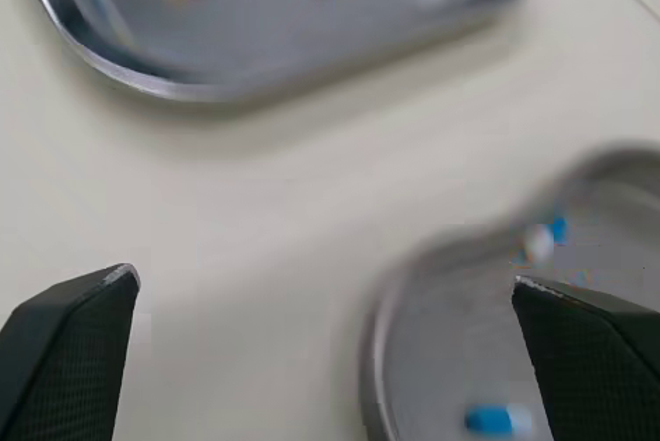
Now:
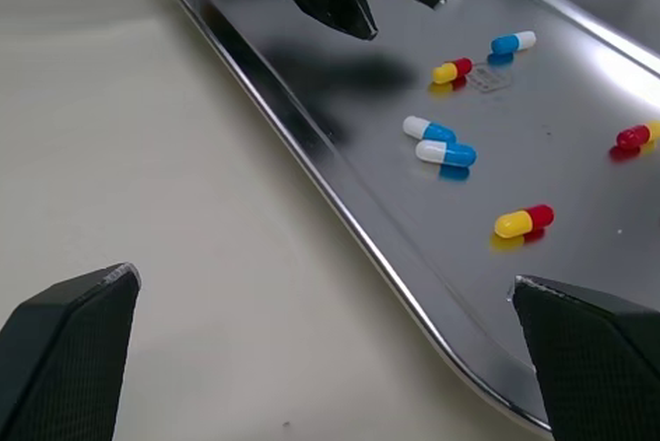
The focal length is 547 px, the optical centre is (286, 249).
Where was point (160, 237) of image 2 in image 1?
out of view
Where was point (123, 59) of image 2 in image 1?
out of view
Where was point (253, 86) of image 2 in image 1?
out of view
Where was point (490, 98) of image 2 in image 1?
out of view
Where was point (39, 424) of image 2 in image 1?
on the gripper
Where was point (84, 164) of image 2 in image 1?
out of view
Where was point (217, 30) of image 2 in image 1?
out of view
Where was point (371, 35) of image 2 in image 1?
out of view
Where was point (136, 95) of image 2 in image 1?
out of view
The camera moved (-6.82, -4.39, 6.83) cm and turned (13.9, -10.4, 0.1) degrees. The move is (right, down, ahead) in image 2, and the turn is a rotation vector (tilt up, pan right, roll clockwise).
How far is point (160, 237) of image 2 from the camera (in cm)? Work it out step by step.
In image 1: out of view, so can't triangulate
Depth by eye ≈ 17.2 cm
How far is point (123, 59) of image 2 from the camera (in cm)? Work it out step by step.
In image 1: out of view, so can't triangulate
Depth by eye ≈ 23.5 cm
